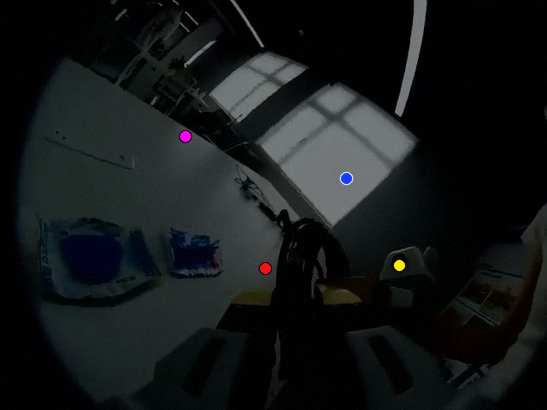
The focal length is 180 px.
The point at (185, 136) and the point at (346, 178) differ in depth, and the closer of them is the point at (185, 136).
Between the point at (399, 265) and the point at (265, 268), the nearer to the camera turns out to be the point at (399, 265).
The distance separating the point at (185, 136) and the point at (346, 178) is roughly 186.7 cm.
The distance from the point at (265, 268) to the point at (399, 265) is 42.1 cm.
